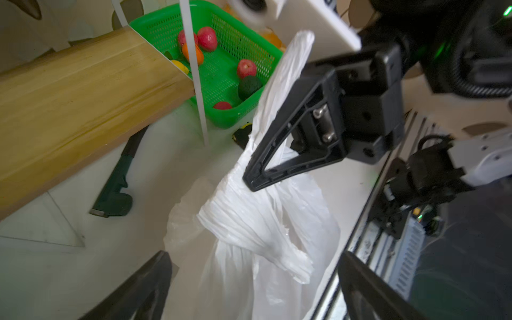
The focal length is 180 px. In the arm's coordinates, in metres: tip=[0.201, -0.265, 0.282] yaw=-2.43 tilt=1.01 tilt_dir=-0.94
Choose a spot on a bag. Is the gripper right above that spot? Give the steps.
Bag: at (251, 250)
Where the gripper would land: (246, 266)
Error right in the image ≈ 0.002 m
Error up in the image ≈ 0.009 m
Image right, in the arm's axes = (cos(yaw), sin(yaw)) = (cos(-2.43), sin(-2.43)) = (-0.757, -0.653)
Image up, in the arm's axes = (-sin(yaw), cos(yaw)) = (0.653, -0.757)
Move = error right × image right + error up × image up = 0.002 × (-0.757, -0.653) + 0.009 × (0.653, -0.757) = (0.004, -0.008) m
Target = tip + move = (0.201, -0.265) + (0.004, -0.008) = (0.205, -0.273) m
Length of the move = √(0.004² + (-0.008)²) = 0.009 m
Lined up (within 0.02 m)? 0.009 < 0.02, so yes
